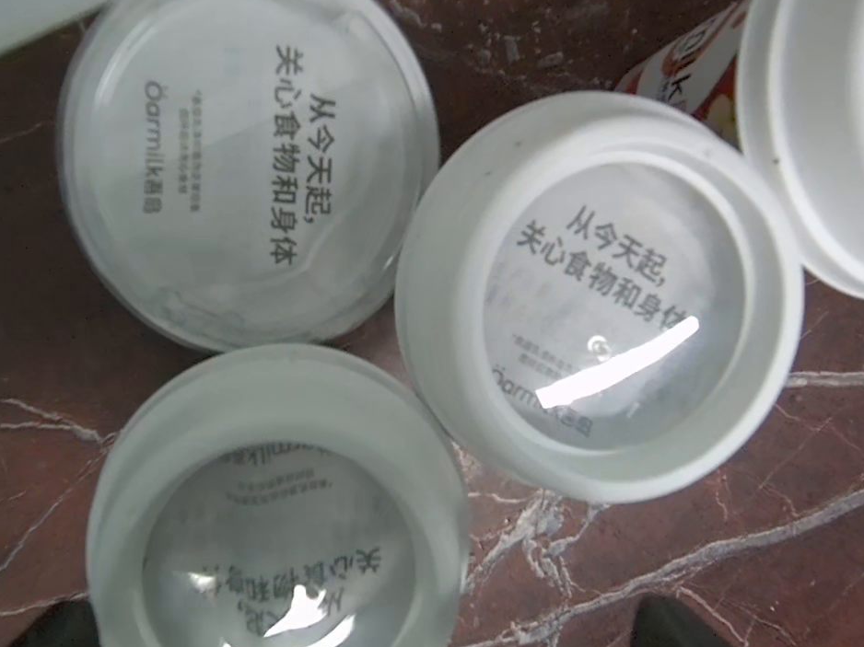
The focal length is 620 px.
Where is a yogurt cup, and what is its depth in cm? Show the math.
Location: (245, 112)
Edge pixels: (79, 238), (424, 76)
Apparent size = √((424 − 79)² + (238 − 76)²) = 381 px
True size ≈ 7.1 cm
Depth = focal length × true size ÷ apparent size = 620 × 7.1 ÷ 381 = 11.6 cm
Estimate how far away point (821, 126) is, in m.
0.102
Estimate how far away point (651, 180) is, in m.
0.110
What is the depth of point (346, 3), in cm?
11.6
